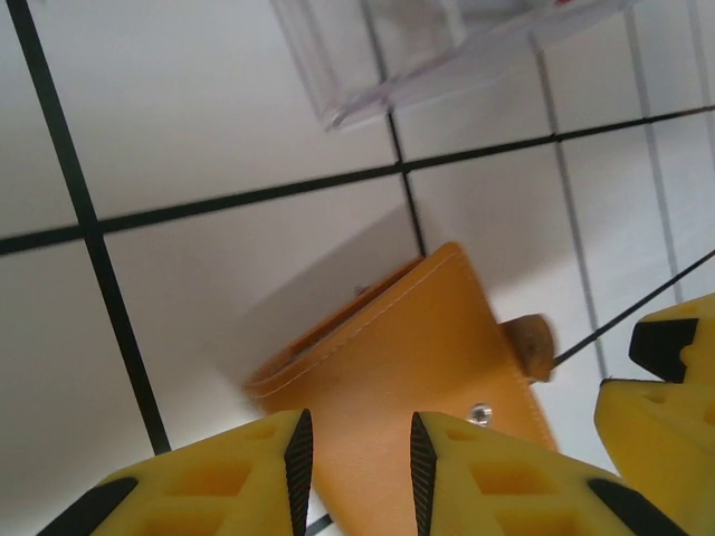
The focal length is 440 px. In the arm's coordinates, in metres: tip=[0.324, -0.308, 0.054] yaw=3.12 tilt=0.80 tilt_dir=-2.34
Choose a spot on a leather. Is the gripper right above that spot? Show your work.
Leather: pixel (358, 462)
Going straight down, the gripper lands at: (304, 409)
Gap right in the picture: about 0.017 m
Gap up in the picture: about -0.018 m
Picture right, in the arm's axes = (cos(yaw), sin(yaw)) = (cos(3.12), sin(3.12)) = (-1.000, 0.022)
Picture up, in the arm's axes = (-sin(yaw), cos(yaw)) = (-0.022, -1.000)
Move = gap right * picture right + gap up * picture up = 0.017 * (-1.000, 0.022) + (-0.018) * (-0.022, -1.000) = (-0.017, 0.018) m
New position = tip + move = (0.324, -0.308) + (-0.017, 0.018) = (0.307, -0.290) m
Length of the move = sqrt((-0.017)^2 + 0.018^2) = 0.025 m
Lined up (within 0.02 m)? 0.025 >= 0.02, so no
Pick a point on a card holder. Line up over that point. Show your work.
Card holder: pixel (413, 370)
Going straight down, the gripper lands at: (304, 409)
Gap right in the picture: about 0.033 m
Gap up in the picture: about 0.008 m
Picture right, in the arm's axes = (cos(yaw), sin(yaw)) = (cos(3.12), sin(3.12)) = (-1.000, 0.022)
Picture up, in the arm's axes = (-sin(yaw), cos(yaw)) = (-0.022, -1.000)
Move = gap right * picture right + gap up * picture up = 0.033 * (-1.000, 0.022) + 0.008 * (-0.022, -1.000) = (-0.033, -0.007) m
New position = tip + move = (0.324, -0.308) + (-0.033, -0.007) = (0.291, -0.315) m
Length of the move = sqrt((-0.033)^2 + (-0.007)^2) = 0.034 m
Already lined up (within 0.02 m)? 0.034 >= 0.02, so no
